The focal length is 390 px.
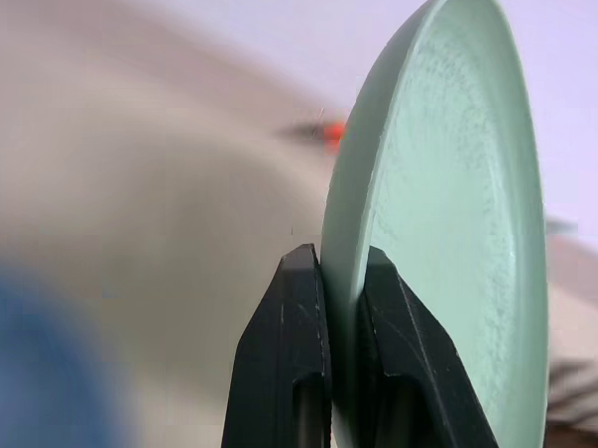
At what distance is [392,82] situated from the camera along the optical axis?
8.2 cm

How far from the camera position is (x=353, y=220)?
2.93 inches

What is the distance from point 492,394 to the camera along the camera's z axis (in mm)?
190

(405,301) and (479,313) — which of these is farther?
(479,313)

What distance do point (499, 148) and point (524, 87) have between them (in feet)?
0.10

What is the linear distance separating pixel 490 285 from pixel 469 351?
3.9cm

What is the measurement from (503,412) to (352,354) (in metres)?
0.17

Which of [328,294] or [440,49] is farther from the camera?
[440,49]

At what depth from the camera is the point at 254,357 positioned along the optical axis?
6.2 centimetres

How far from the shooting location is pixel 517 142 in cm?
20.9

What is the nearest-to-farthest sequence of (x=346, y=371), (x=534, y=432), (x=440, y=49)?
(x=346, y=371) < (x=440, y=49) < (x=534, y=432)

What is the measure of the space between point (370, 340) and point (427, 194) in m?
0.10

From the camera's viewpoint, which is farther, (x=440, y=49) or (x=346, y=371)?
(x=440, y=49)

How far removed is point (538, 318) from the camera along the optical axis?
0.21 meters

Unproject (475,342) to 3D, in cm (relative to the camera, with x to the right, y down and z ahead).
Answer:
(8.5, 5.7, 18.9)

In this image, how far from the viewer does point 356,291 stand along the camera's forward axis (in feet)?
0.24

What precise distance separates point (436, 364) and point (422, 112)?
0.351 feet

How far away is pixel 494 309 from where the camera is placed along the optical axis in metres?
0.20

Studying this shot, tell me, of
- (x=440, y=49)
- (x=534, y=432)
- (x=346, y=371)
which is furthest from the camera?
(x=534, y=432)

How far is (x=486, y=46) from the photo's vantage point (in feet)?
0.55

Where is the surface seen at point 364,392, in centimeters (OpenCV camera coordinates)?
(1.1, 2.9, 6.6)

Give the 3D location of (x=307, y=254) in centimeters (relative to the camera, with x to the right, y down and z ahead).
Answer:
(0.2, 0.6, 8.3)

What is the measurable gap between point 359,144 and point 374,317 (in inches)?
1.38
